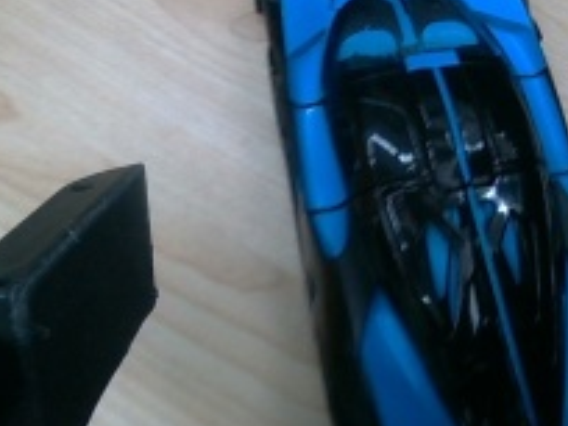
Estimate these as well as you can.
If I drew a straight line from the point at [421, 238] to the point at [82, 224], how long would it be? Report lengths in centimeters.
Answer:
6.5
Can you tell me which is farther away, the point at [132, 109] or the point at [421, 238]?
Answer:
point at [132, 109]
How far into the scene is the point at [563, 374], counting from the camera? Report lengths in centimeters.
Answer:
10.8
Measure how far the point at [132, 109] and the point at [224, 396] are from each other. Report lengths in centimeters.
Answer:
7.6
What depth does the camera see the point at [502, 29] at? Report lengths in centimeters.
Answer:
13.9
